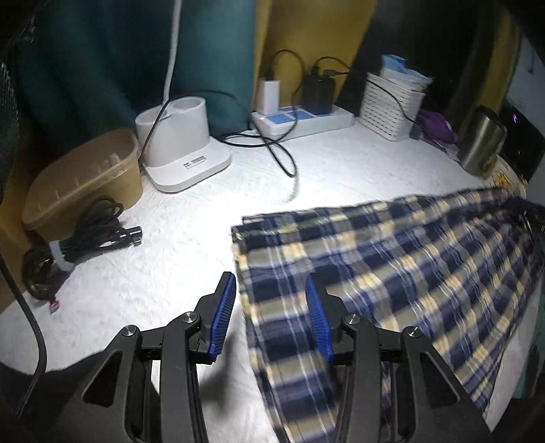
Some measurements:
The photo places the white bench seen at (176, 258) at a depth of 16 centimeters.
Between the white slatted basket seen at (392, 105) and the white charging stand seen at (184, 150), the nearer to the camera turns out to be the white charging stand.
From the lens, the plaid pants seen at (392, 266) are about 15 centimeters away.
